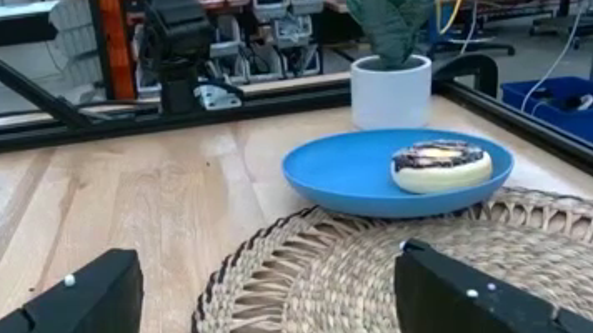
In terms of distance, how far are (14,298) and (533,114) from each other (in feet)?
9.019

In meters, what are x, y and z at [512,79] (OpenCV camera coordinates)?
(1.259, -0.519, 3.427)

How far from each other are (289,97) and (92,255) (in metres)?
0.418

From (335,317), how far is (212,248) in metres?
0.135

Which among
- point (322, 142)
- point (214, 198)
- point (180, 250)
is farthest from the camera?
point (322, 142)

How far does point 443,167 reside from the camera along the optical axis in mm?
467

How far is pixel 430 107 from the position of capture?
0.706 meters

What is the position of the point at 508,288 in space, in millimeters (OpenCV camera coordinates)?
(32, 19, 87)

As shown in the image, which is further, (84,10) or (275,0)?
(84,10)

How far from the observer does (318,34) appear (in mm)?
2558

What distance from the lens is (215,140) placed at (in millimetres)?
686

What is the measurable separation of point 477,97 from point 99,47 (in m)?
2.254

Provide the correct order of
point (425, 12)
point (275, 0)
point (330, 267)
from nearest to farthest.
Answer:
1. point (330, 267)
2. point (425, 12)
3. point (275, 0)

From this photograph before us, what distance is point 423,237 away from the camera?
434 mm

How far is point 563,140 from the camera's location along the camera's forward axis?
581mm

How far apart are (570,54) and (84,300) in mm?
4258

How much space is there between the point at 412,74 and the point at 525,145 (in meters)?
0.143

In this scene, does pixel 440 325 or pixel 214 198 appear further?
pixel 214 198

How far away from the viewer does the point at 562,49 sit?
3.905 metres

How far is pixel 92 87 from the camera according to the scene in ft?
9.074

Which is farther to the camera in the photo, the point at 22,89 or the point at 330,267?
the point at 22,89

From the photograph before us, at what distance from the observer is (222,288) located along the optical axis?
0.381 m

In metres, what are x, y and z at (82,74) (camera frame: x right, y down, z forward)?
(-1.158, -0.501, 2.788)
